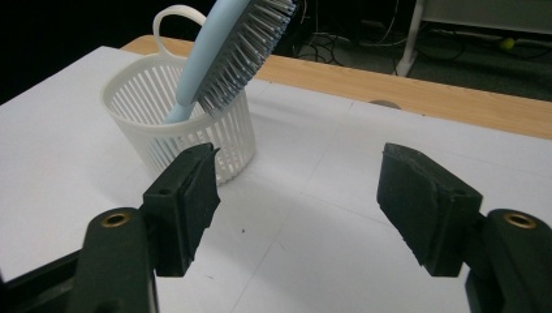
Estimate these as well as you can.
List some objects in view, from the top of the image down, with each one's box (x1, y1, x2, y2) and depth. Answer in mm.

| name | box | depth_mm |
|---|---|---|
| blue hair brush | [165, 0, 296, 124] | 166 |
| white plastic basket | [102, 5, 255, 184] | 300 |

